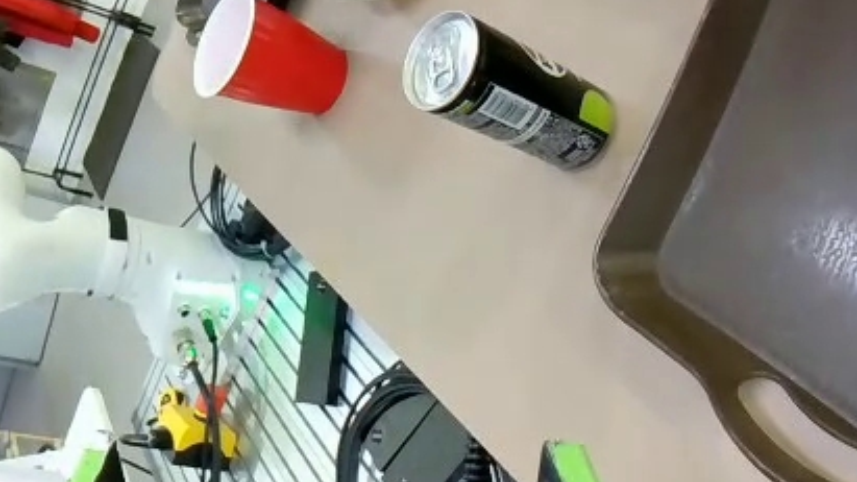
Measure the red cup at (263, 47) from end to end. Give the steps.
Physical size ≈ 12.5 cm
Edge pixels: (200, 38), (346, 60)
Apparent size = sqrt((346 - 200)^2 + (60 - 38)^2) = 148 px
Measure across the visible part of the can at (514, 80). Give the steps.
Physical size ≈ 5.0 cm
Edge pixels: (487, 137), (530, 49)
Apparent size = sqrt((530 - 487)^2 + (137 - 49)^2) = 98 px
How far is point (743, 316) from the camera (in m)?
0.31
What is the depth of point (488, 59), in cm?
33.9
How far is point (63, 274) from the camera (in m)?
0.87
